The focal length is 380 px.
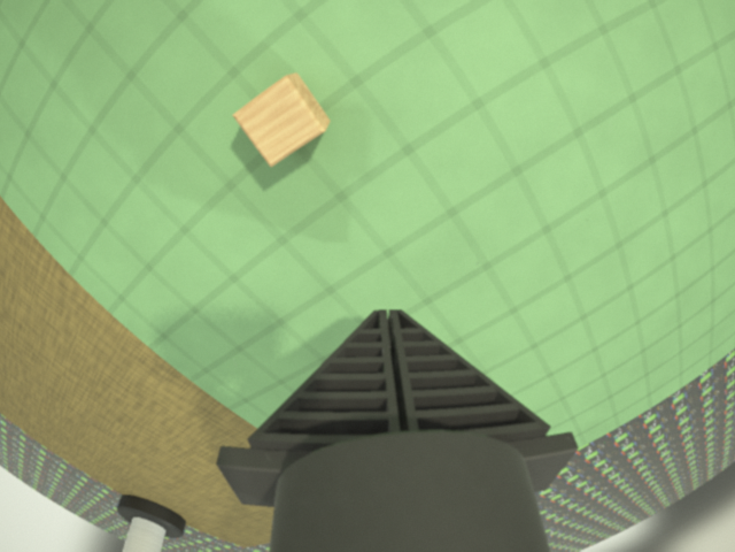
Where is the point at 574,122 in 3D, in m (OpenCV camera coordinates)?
(0.083, -0.061, 0.127)

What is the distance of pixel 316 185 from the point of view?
14.4 cm

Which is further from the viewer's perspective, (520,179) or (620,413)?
(620,413)

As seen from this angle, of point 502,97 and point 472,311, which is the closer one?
point 502,97

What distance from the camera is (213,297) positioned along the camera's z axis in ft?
0.567

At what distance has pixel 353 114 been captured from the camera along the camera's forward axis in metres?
0.129

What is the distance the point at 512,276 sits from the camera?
0.549 ft

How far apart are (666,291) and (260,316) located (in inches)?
8.99

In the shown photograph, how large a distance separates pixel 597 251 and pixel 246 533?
18.10 inches

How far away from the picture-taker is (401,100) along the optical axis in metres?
0.126

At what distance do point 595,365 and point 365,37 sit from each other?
0.719 ft

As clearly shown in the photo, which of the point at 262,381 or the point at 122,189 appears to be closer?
the point at 122,189

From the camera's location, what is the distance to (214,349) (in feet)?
0.629

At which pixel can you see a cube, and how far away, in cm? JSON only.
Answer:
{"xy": [283, 119], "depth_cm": 10.9}

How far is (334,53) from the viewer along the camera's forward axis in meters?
0.116

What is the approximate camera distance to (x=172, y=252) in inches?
6.25

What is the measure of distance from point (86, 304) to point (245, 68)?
0.527 feet

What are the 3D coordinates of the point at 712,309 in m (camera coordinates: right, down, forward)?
(0.238, 0.023, 0.183)
